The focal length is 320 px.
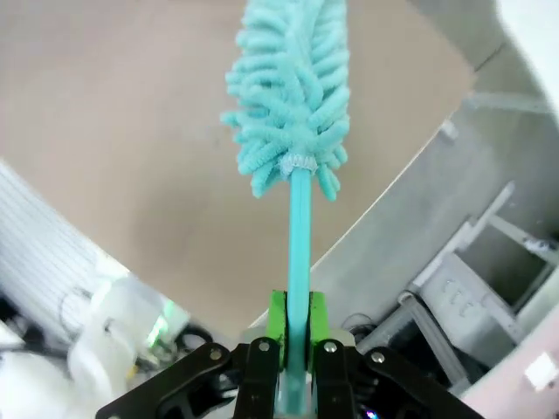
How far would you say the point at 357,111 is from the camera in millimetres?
388

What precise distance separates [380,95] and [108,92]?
38.1cm

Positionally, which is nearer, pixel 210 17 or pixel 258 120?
pixel 258 120

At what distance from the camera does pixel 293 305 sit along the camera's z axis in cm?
14.9

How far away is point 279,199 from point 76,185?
1.091ft

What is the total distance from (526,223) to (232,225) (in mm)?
1765

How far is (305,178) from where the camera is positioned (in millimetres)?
157

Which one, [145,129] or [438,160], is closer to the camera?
[145,129]

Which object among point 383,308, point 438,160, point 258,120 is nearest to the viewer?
point 258,120

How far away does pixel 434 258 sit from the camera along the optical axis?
4.831 feet

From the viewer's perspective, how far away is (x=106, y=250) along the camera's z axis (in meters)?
0.487

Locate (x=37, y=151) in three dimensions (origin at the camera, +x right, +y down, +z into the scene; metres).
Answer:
(-0.409, -0.116, 0.437)

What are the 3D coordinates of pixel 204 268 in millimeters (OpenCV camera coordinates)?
(-106, 77, 482)

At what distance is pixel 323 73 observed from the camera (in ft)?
0.541

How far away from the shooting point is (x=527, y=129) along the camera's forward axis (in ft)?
4.063

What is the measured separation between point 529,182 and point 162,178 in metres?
1.787

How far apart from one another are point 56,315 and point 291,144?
2.887 ft

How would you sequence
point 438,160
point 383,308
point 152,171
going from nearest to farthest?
1. point 152,171
2. point 438,160
3. point 383,308

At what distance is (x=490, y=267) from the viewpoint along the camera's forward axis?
151.5cm

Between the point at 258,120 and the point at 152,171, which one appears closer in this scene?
the point at 258,120

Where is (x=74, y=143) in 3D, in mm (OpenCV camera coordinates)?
(-315, -119, 429)

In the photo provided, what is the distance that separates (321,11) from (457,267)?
1459 millimetres

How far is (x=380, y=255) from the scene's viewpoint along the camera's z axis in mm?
1516
